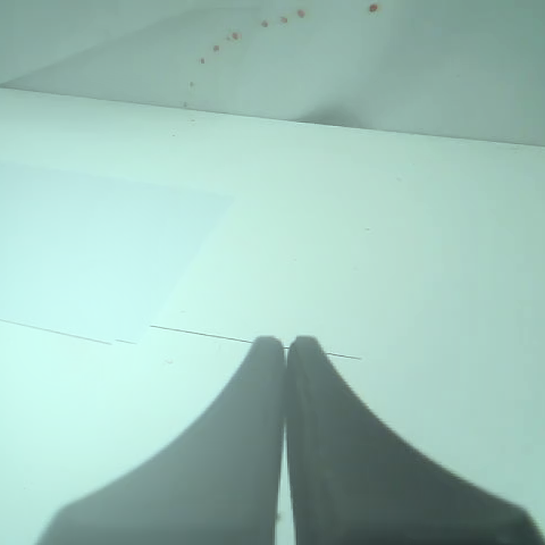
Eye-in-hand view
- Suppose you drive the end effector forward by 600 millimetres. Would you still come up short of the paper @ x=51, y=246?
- No.
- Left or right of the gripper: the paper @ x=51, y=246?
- Left.
